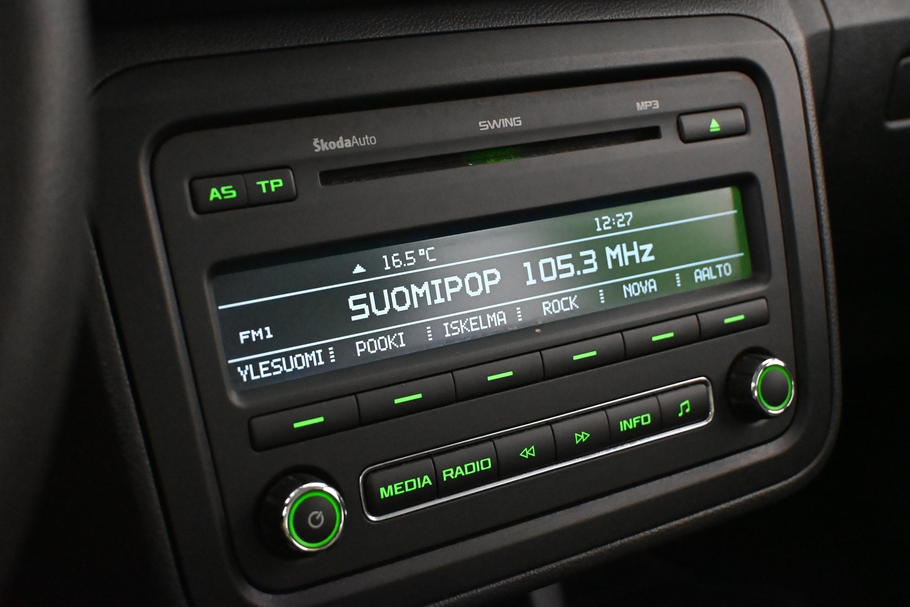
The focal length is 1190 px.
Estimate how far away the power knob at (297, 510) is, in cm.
33.0
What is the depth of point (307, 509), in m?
0.325
